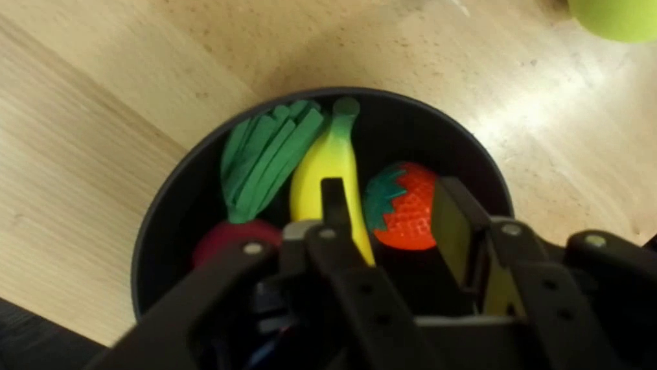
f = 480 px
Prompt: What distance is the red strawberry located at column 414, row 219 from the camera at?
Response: 22.5 centimetres

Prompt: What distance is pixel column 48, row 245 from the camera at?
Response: 23.8 centimetres

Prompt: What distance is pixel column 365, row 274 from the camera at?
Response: 9.8 centimetres

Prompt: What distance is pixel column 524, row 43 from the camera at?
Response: 25.5 centimetres

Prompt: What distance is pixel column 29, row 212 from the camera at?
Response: 23.0 centimetres

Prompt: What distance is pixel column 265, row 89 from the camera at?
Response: 23.3 centimetres

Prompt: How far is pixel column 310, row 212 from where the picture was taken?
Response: 22.1 centimetres

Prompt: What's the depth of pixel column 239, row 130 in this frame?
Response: 20.2 centimetres

